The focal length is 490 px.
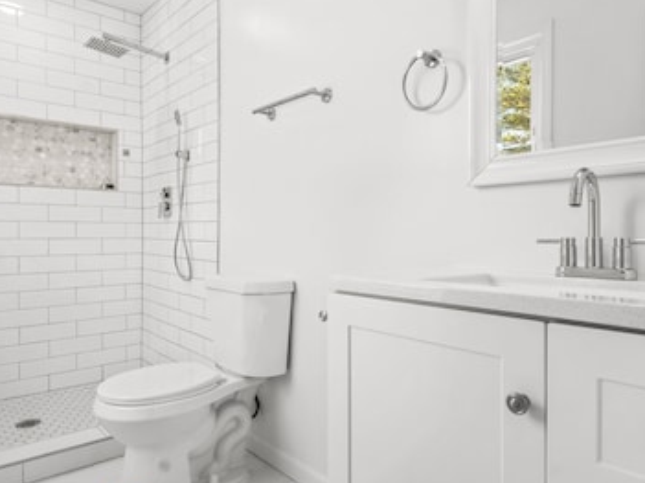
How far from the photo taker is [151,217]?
3.06 meters

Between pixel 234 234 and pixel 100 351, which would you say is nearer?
pixel 234 234

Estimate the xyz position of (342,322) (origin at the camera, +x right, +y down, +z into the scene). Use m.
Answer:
(0.04, 0.18, 1.12)

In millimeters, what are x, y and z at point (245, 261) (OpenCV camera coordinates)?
(-362, 90, 2221)

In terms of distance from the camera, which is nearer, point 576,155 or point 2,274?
point 576,155

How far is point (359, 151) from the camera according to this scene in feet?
5.62

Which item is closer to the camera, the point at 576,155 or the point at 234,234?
the point at 576,155

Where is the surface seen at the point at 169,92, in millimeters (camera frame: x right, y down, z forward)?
(-911, -885, 2815)

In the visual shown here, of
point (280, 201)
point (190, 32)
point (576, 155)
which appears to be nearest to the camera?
point (576, 155)

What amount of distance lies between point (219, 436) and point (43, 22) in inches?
100

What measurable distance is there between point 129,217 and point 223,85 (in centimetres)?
124

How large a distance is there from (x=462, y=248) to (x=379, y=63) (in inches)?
27.4

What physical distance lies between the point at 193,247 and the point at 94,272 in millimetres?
835

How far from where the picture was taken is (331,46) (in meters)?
1.81

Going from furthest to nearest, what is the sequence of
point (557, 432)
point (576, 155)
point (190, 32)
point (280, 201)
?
point (190, 32), point (280, 201), point (576, 155), point (557, 432)

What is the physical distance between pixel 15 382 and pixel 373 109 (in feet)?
8.29

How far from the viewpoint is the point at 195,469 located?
1.88m

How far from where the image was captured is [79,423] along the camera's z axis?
7.69 feet

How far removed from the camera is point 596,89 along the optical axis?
1.19m

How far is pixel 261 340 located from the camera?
1918 millimetres

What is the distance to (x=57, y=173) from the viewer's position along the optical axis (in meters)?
2.86

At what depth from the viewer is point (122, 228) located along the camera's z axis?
121 inches

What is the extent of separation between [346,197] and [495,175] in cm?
58
